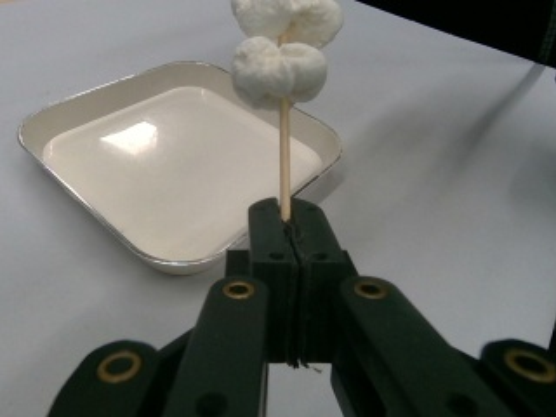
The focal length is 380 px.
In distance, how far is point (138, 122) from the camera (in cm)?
24.6

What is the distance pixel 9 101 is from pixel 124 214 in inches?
5.48

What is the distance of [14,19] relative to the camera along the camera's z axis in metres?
0.326

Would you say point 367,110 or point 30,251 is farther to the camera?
point 367,110

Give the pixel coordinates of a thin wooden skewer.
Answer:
(285, 152)

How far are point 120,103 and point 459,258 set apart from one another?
231 millimetres

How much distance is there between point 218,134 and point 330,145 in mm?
75

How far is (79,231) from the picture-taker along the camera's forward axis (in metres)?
0.179

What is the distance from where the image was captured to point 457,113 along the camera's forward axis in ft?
1.086

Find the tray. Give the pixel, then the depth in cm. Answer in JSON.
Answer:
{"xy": [91, 152], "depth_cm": 21.8}

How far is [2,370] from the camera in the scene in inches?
5.13

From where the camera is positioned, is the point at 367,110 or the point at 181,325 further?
the point at 367,110

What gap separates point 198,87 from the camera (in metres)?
0.288

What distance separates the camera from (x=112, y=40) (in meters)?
0.326

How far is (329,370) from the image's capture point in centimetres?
15.6

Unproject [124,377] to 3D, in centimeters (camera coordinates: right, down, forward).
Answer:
(-2.2, 2.5, 5.3)

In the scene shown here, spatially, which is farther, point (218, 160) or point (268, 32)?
point (218, 160)

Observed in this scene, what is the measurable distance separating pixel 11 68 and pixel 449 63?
0.406 m

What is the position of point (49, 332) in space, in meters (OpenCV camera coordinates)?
(-0.092, 0.050, 0.143)
